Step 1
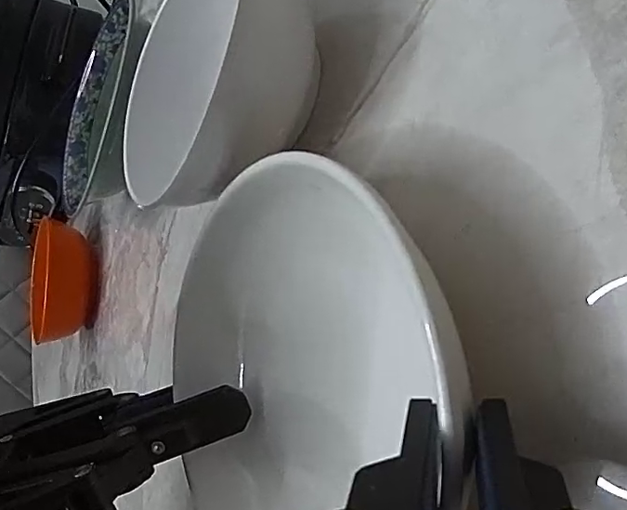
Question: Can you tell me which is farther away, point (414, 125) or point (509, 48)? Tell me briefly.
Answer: Point (414, 125), I'd say.

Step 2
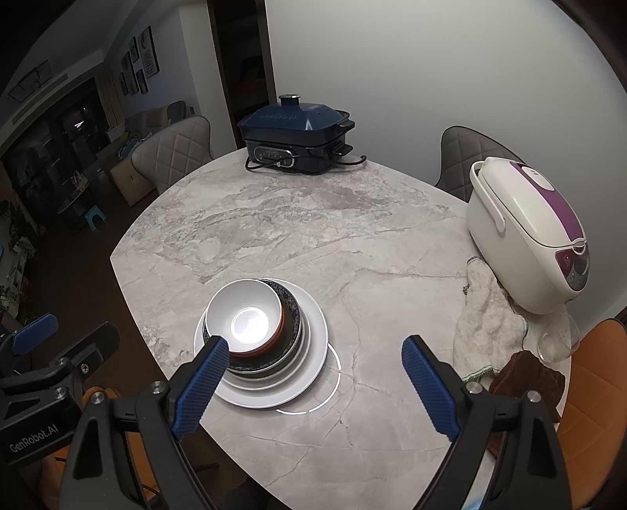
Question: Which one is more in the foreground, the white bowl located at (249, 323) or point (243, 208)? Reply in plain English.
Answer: The white bowl located at (249, 323), by the look of it.

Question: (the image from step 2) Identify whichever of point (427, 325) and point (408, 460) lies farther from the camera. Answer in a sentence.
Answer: It would be point (427, 325).

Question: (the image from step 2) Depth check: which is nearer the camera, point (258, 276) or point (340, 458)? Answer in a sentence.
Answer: I'd say point (340, 458).

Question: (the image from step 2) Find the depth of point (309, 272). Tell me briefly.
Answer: Close to 45.6cm.

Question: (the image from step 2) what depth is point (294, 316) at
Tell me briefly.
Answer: Looks like 32.5cm.

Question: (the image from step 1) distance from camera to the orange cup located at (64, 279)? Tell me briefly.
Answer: About 44.1cm from the camera.

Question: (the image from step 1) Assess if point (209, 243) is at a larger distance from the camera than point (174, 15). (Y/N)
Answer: N

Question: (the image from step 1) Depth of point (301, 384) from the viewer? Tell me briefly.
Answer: Roughly 19.9cm from the viewpoint.

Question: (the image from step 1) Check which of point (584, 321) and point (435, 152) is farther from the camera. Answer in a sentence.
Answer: Point (435, 152) is deeper.

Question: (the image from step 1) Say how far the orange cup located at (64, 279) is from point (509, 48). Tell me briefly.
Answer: About 40.1cm apart.

